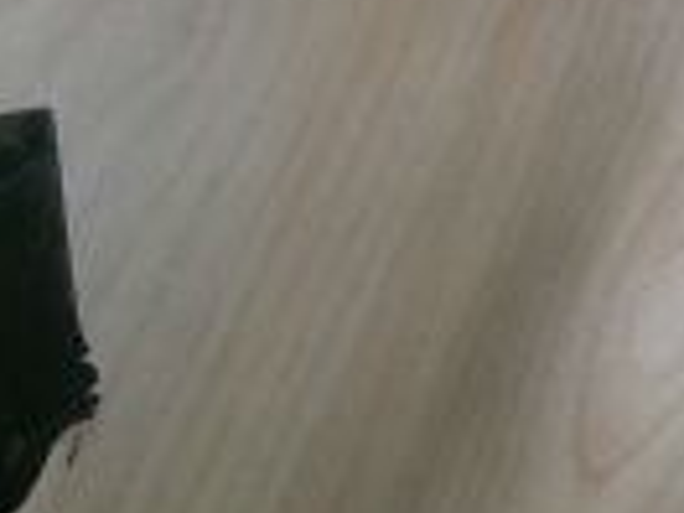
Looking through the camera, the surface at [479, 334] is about 19.5 centimeters away.
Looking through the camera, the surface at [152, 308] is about 20.5 centimeters away.
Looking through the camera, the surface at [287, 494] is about 20.5 centimeters away.
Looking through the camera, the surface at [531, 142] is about 19.0 centimeters away.
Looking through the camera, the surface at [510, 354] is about 19.5 centimeters away.
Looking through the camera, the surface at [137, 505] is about 21.0 centimeters away.
